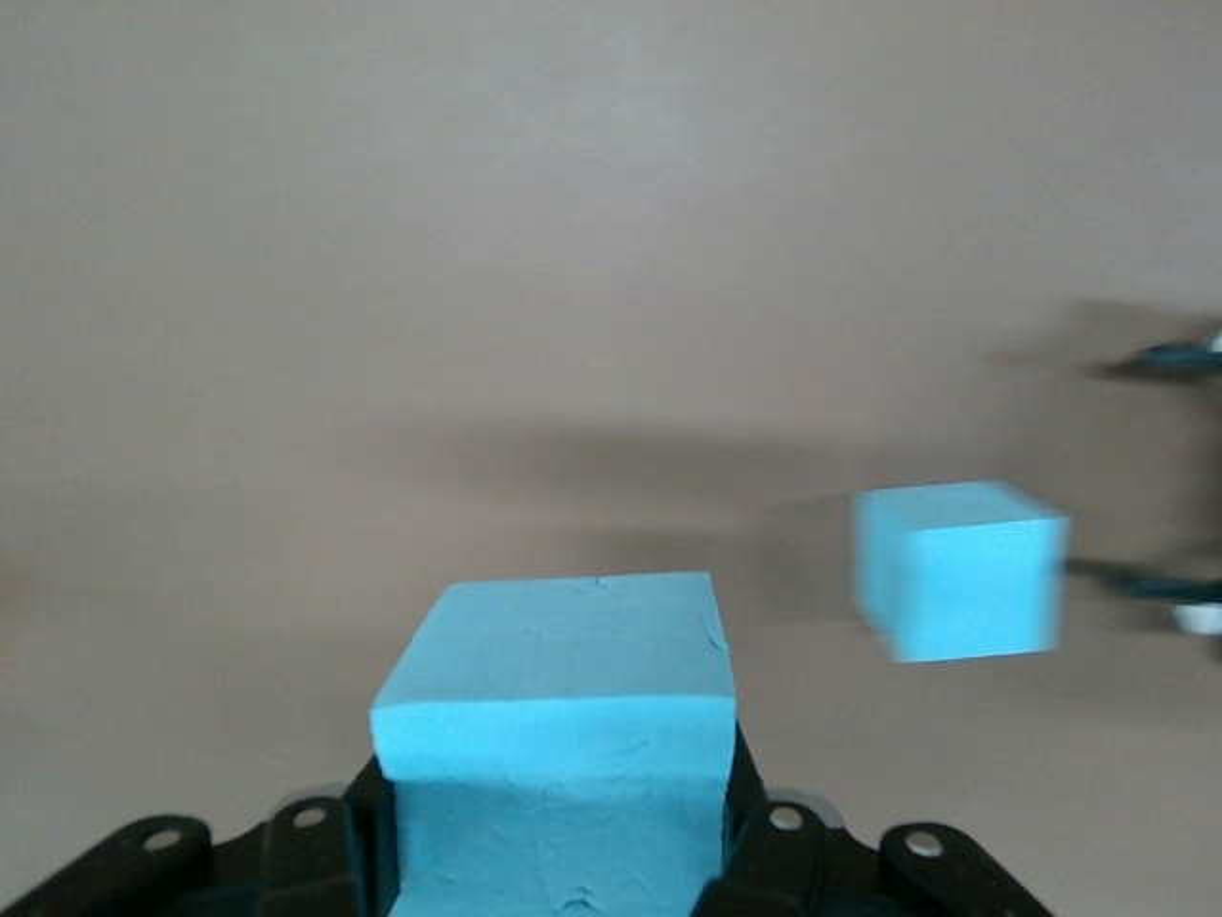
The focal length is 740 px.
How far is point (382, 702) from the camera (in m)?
0.13
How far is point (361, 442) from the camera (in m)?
0.35
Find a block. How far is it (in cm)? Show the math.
Pixel: (554, 715)
Edge pixels: (375, 745), (732, 745)
Size in the image = 732 - 375 = 357 px
Real size: about 6.2 cm
Depth = focal length * real size / size in the image = 740 * 6.2 / 357 = 12.9 cm
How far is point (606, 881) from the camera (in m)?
0.13
